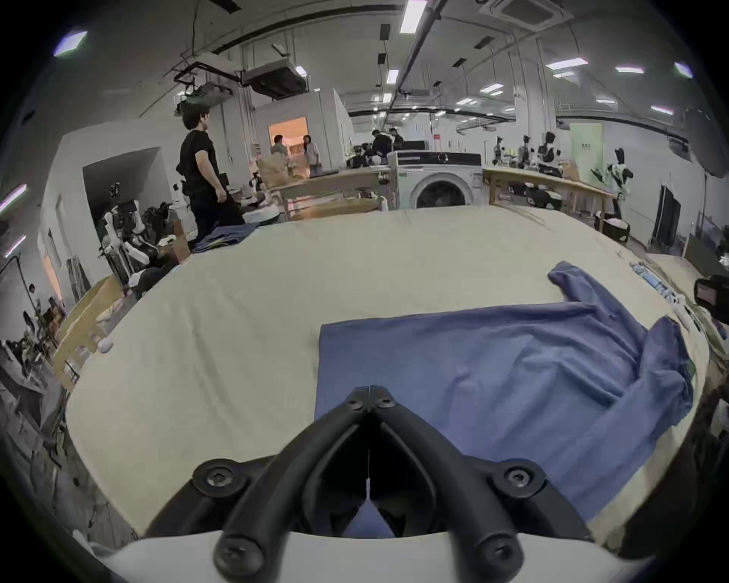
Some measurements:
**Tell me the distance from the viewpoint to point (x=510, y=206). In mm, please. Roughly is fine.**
885 mm

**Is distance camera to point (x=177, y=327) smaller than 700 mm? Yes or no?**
Yes

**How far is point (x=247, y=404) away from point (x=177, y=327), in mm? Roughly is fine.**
302 mm

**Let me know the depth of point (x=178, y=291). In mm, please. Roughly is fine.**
492 mm

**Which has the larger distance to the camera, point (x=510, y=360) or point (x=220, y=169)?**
Point (x=220, y=169)

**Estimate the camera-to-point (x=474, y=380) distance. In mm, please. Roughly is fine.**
217 mm

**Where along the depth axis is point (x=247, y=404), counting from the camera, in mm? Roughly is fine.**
218 mm

